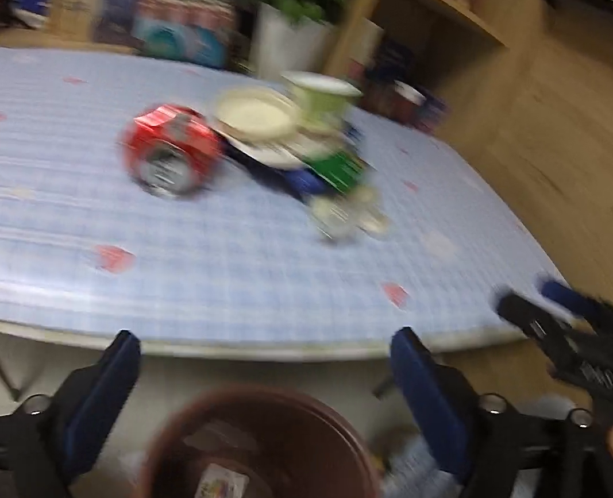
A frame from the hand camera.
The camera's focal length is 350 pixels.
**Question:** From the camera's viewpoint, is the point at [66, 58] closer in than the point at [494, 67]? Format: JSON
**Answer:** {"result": true}

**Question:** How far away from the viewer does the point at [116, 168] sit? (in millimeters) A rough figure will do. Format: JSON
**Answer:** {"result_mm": 309}

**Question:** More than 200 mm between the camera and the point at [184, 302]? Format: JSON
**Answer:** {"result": true}

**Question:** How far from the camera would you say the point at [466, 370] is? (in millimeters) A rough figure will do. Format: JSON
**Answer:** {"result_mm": 923}

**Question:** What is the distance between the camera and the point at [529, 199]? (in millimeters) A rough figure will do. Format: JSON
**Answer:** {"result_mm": 804}

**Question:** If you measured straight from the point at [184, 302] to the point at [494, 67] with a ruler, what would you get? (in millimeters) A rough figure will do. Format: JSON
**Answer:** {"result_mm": 966}

